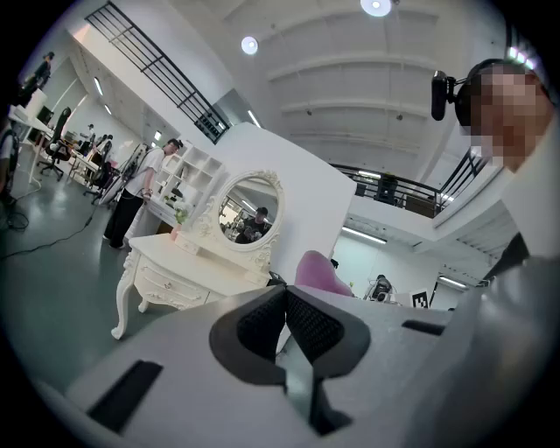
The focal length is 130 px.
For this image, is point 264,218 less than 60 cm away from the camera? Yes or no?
no
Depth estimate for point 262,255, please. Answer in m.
The camera is 1.044 m from point 262,255.
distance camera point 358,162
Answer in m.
5.391 m, roughly.
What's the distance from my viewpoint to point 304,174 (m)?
Roughly 1.598 m.
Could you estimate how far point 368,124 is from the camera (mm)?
Looks like 3581 mm.
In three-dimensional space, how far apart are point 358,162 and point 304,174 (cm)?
Roughly 548.3 cm in a straight line.
